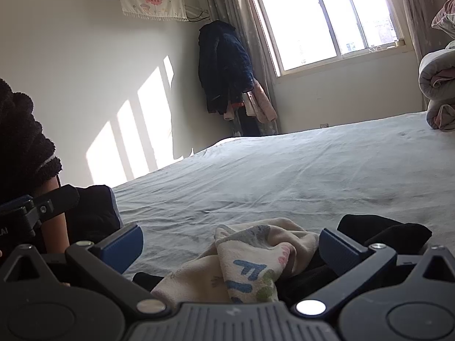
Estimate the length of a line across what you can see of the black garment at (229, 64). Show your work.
Physical size: about 54.9 cm
Opposite edges: (198, 73), (250, 59)
Size in pixels = sqrt((250 - 198)^2 + (73 - 59)^2) = 54 px
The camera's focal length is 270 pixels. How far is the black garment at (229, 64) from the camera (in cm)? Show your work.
Depth = focal length * physical size / size in pixels = 270 * 54.9 / 54 = 274.5 cm
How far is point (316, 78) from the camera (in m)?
2.500
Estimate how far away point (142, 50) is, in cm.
225.1
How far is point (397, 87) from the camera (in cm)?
204.9
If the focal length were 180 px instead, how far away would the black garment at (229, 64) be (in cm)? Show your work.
Depth = focal length * physical size / size in pixels = 180 * 54.9 / 54 = 183.0 cm
